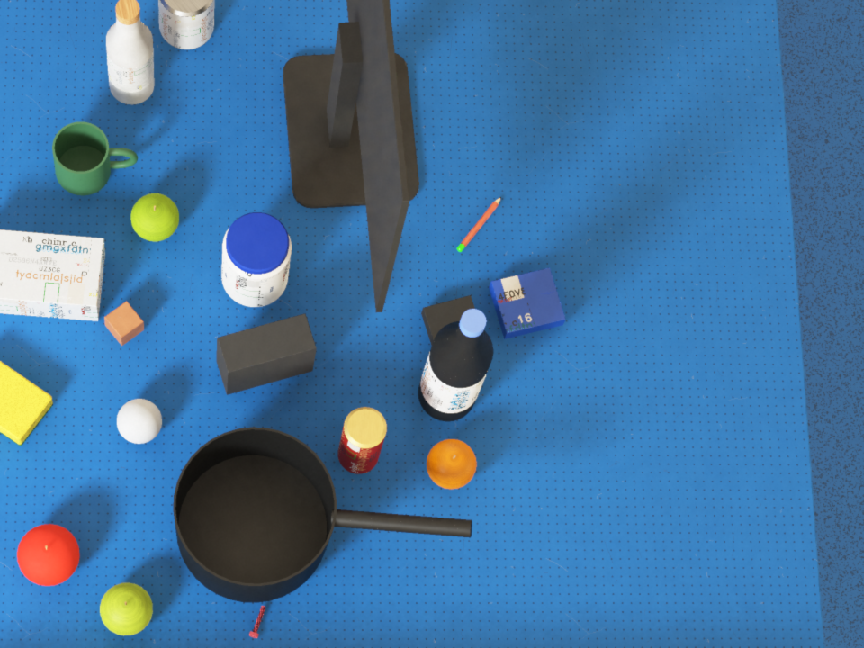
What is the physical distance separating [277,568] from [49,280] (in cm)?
46.8

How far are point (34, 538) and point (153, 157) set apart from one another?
0.555 m

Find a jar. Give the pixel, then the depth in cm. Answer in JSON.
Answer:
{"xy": [256, 259], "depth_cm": 294.1}

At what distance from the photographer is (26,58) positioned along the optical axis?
314.3cm

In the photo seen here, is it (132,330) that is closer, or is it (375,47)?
(375,47)

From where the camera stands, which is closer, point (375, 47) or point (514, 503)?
point (375, 47)

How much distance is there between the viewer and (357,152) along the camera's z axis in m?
3.137

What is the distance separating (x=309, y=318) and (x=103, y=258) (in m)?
0.278

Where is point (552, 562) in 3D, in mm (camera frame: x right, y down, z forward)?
(154, 305, 2996)

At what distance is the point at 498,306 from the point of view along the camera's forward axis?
3074 mm

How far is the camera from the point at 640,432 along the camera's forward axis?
120.58 inches

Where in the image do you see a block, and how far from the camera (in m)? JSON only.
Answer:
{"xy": [124, 323], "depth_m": 3.002}

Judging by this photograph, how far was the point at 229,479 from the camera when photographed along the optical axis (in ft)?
9.790

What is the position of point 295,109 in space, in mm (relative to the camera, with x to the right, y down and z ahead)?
(-183, -289, 3148)

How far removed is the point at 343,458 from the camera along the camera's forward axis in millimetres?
2972

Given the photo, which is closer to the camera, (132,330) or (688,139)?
(132,330)

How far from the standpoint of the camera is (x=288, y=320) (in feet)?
9.706

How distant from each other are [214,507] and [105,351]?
251 mm

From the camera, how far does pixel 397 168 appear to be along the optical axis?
259.5cm
